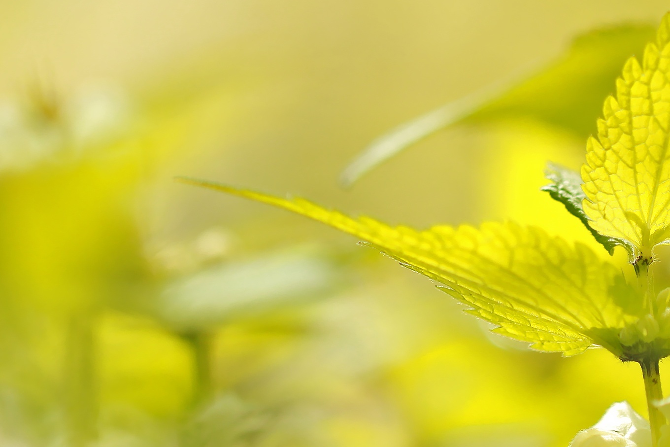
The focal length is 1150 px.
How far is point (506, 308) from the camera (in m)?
0.129
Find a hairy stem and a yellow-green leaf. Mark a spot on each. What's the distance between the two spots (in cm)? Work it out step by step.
Hairy stem: pixel (652, 398), depth ≈ 12.9 cm
Yellow-green leaf: pixel (498, 273), depth ≈ 12.6 cm
Gap across the image ≈ 2.2 cm
Depth gap = 12.9 − 12.6 = 0.3 cm
Total distance = √(gap across the image² + depth gap²) = √(2.2² + 0.3²) = 2.2 cm
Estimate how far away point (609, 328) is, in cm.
13.2
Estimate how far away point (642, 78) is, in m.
0.121
